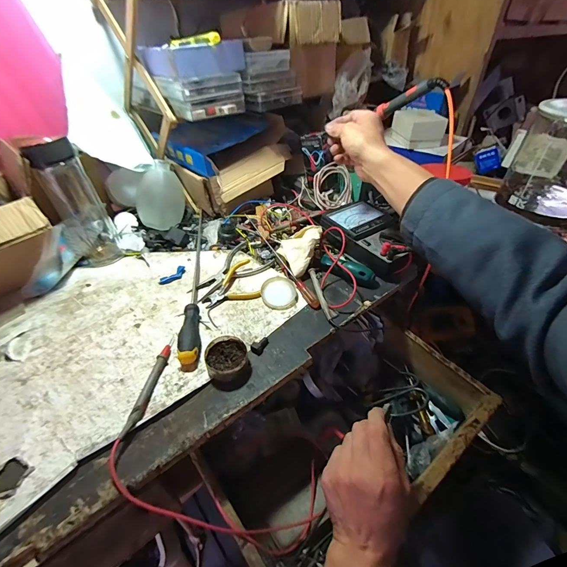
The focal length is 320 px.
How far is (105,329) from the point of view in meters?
0.48

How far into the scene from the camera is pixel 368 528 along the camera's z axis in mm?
307

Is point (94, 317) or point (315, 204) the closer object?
point (94, 317)

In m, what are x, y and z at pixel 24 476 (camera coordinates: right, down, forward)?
(-0.267, 0.199, 0.330)

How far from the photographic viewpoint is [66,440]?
35.8 centimetres

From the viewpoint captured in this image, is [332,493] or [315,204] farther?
[315,204]

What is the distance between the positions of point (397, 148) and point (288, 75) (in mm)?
334

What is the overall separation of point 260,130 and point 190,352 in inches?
18.96

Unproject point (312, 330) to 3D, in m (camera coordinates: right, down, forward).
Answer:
(0.042, 0.069, 0.461)

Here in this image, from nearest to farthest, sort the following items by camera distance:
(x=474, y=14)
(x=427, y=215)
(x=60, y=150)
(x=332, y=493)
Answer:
1. (x=332, y=493)
2. (x=427, y=215)
3. (x=60, y=150)
4. (x=474, y=14)

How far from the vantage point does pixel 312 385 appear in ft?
1.83

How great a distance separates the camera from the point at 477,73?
85.7cm

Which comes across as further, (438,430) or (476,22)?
(476,22)

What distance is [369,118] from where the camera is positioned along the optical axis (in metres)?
0.48

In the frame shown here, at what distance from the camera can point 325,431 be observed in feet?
1.61

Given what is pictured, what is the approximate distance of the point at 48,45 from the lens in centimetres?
62.4

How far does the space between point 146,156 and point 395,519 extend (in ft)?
2.29

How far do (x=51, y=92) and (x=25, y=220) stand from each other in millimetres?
358

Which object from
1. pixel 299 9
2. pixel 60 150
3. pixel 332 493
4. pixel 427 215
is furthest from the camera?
pixel 299 9

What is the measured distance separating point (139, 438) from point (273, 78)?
2.016 feet

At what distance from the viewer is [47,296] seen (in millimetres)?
548

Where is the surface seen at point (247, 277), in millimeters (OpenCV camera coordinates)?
(-63, -10, 553)

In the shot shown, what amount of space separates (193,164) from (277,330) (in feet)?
1.30
